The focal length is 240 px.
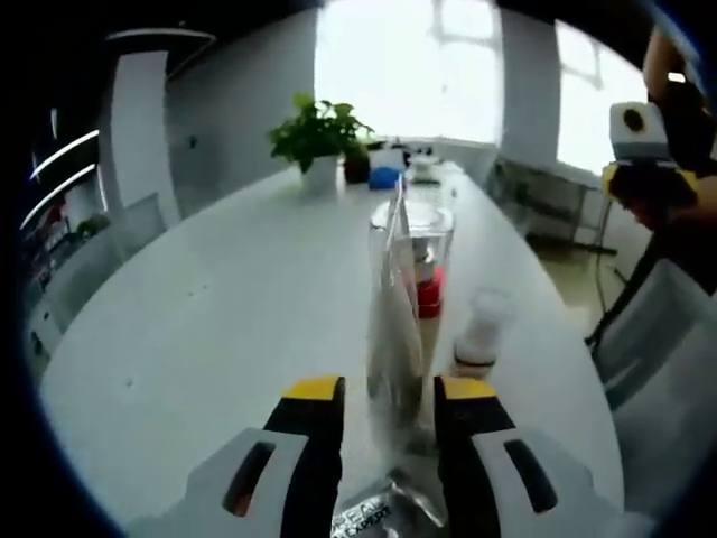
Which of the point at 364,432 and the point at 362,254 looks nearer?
the point at 364,432

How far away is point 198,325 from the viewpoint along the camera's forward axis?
265mm

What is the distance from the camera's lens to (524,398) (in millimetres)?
183

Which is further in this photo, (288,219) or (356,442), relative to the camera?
(288,219)

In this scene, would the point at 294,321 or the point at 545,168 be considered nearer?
the point at 294,321

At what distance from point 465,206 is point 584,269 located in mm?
2019

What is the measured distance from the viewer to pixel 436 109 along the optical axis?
1711 millimetres

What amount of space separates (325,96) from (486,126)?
151.2cm

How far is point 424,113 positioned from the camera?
1.755 m

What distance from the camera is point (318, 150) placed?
694 mm

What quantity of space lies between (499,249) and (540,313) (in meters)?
0.185

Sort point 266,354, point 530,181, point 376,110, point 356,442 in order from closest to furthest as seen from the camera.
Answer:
point 356,442
point 266,354
point 530,181
point 376,110

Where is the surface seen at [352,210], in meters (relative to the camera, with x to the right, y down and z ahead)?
(-0.078, -0.174, 0.615)

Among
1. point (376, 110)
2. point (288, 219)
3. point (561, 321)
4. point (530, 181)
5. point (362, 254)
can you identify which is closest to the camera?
point (561, 321)

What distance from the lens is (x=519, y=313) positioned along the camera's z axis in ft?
0.929

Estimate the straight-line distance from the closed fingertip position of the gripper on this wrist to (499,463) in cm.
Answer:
8.7

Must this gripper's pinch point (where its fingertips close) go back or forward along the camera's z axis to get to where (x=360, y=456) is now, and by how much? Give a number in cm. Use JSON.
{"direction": "forward", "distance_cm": 2.8}

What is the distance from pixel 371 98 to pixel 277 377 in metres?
2.254

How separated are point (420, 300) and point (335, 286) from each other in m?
0.239

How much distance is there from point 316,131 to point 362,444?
0.845m

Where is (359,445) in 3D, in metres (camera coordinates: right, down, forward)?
(-0.019, 0.141, 0.161)

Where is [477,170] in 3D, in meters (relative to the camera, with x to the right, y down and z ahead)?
(0.906, -0.984, 1.960)

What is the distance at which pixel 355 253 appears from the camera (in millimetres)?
419

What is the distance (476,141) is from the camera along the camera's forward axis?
1.818 meters

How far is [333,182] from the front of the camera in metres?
0.802

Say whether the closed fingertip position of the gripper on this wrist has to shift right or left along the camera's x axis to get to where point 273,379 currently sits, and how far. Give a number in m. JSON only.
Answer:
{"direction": "left", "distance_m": 0.109}

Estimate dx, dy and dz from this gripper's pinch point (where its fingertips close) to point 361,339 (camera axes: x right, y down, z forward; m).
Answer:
(-0.020, 0.021, 0.137)
